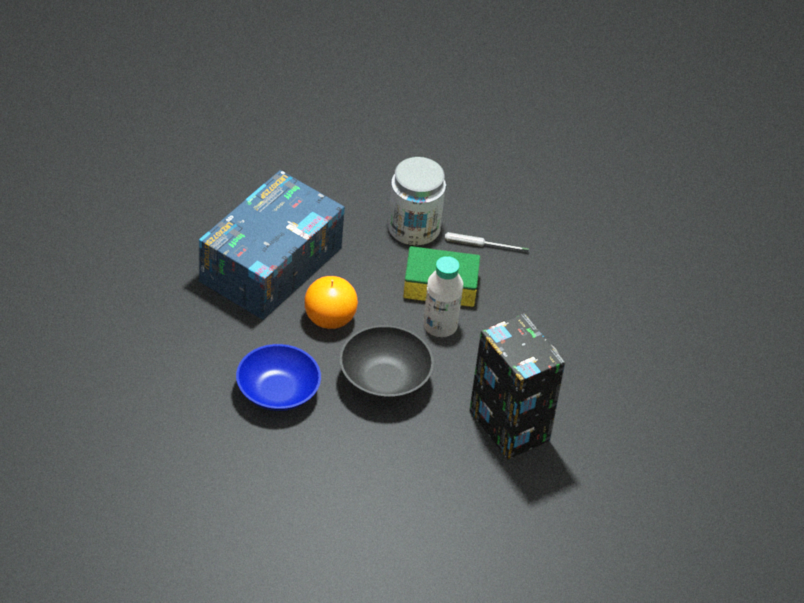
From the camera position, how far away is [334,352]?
111.40 inches

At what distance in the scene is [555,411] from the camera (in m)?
2.707

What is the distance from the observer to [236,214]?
287.5 centimetres

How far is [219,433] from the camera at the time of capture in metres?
2.722

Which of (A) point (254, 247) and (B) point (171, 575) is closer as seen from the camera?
(B) point (171, 575)

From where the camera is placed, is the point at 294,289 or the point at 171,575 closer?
the point at 171,575

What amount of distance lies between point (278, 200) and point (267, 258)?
112 millimetres

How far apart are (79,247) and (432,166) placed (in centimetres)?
50.3

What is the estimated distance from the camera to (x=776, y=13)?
11.111 feet

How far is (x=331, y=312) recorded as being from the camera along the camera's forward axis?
9.230 feet

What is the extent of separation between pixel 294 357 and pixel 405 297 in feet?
0.657

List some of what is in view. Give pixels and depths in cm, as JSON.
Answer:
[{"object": "bottle", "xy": [444, 298], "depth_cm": 280.6}, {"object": "jar", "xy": [416, 201], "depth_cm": 290.6}]

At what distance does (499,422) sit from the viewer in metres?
2.707

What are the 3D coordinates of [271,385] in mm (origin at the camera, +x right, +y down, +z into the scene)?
(-172, 111, 2777)

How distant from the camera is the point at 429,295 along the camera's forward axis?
282.0 cm

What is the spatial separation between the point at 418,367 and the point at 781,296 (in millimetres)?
543

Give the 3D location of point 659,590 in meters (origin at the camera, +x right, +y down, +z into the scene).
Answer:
(0.319, 0.357, 2.603)
